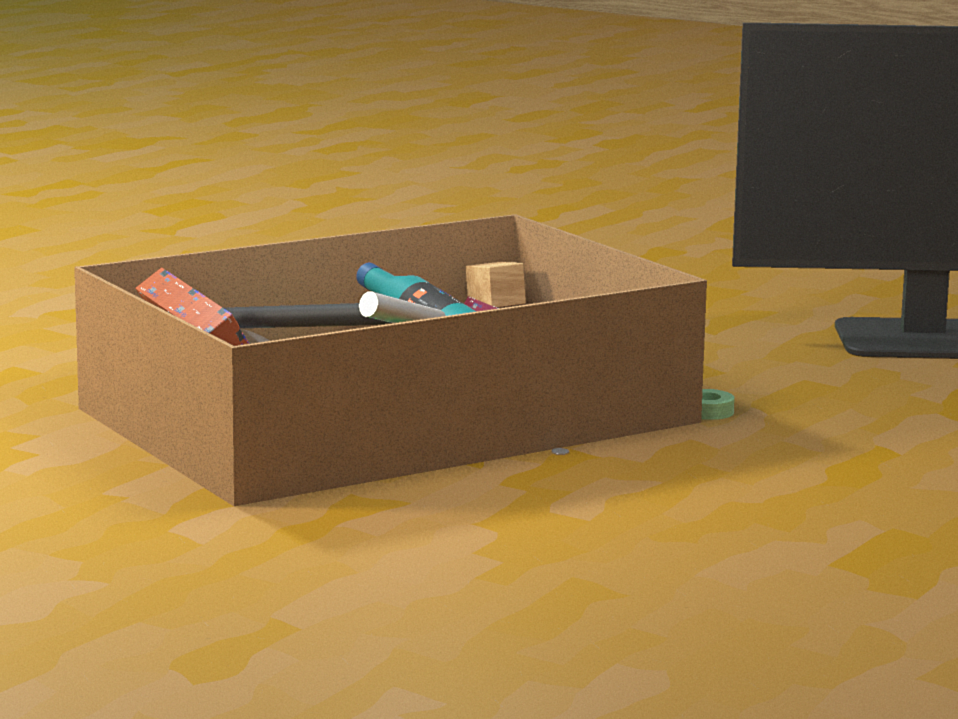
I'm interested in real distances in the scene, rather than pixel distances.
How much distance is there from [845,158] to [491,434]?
2.388 ft

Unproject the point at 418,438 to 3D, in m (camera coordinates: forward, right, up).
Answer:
(2.648, -0.065, -0.085)

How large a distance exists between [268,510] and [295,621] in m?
0.309

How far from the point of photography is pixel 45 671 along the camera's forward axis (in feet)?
6.962

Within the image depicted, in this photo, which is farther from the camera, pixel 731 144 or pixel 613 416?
pixel 731 144

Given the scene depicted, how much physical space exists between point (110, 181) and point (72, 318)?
0.907 meters

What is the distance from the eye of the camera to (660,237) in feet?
12.443

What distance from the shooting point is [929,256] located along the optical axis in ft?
10.458

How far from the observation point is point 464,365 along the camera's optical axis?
2658mm

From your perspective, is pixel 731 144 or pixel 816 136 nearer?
pixel 816 136

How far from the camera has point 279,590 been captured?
7.599 ft

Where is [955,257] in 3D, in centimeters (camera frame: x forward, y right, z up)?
(318.7, 61.4, 13.2)

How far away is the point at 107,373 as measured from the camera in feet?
9.133

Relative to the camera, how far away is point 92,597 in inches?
90.22

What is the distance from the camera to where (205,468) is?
2593 millimetres

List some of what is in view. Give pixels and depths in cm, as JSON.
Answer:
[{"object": "cube", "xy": [496, 283], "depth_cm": 304.5}]

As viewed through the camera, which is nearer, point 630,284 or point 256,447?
point 256,447

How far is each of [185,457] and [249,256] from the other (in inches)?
15.10
